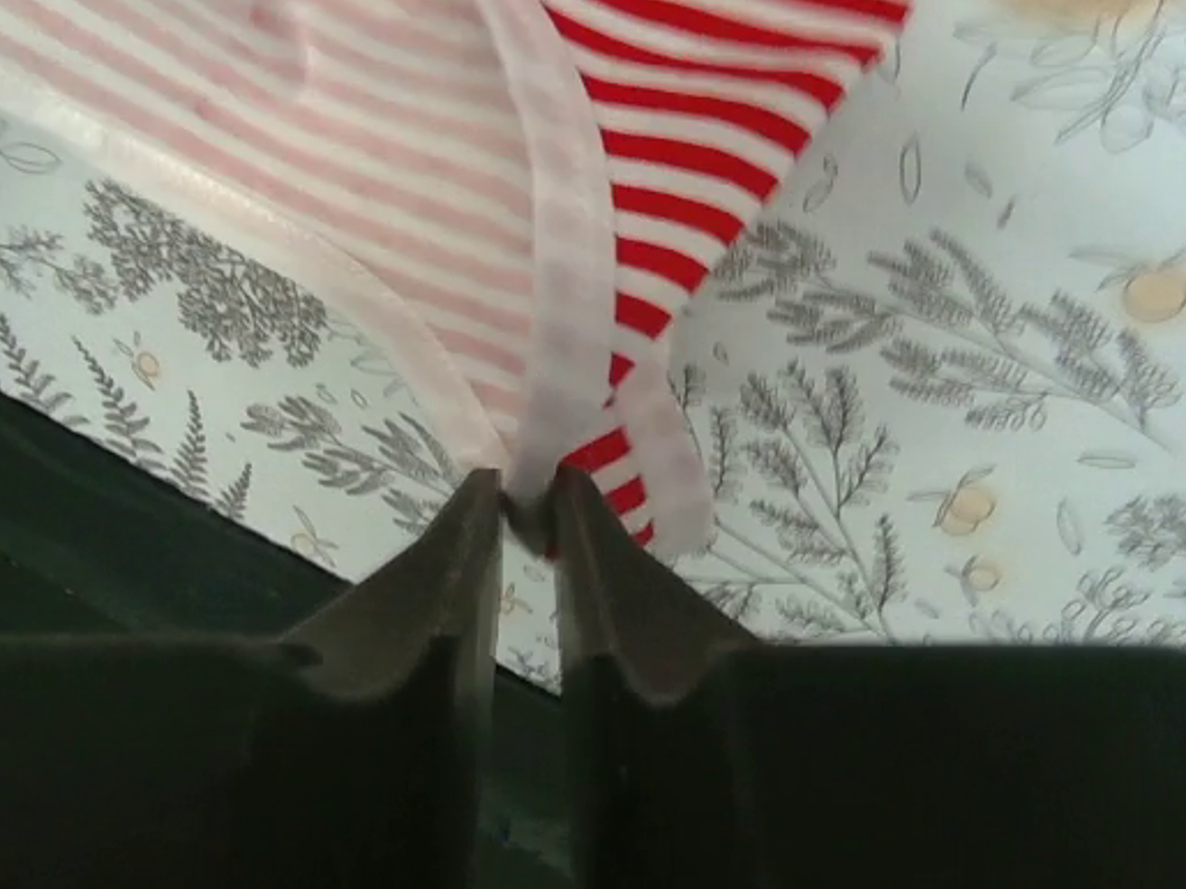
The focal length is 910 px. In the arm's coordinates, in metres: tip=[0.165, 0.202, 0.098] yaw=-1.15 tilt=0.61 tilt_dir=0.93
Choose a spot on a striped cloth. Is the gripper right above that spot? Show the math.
Striped cloth: at (513, 123)
Going straight down, the gripper lands at: (587, 411)
Offset right in the image ≈ -0.025 m
Offset up in the image ≈ 0.053 m
Image right, in the arm's axes = (cos(yaw), sin(yaw)) = (cos(-1.15), sin(-1.15)) = (0.408, -0.913)
Image up, in the arm's axes = (-sin(yaw), cos(yaw)) = (0.913, 0.408)
Move = offset right × image right + offset up × image up = -0.025 × (0.408, -0.913) + 0.053 × (0.913, 0.408) = (0.038, 0.044) m
Goal = tip + move = (0.165, 0.202) + (0.038, 0.044) = (0.203, 0.246) m
Length of the move = √(0.038² + 0.044²) = 0.058 m
Lined up (within 0.02 m)? 0.058 ≥ 0.02, so no
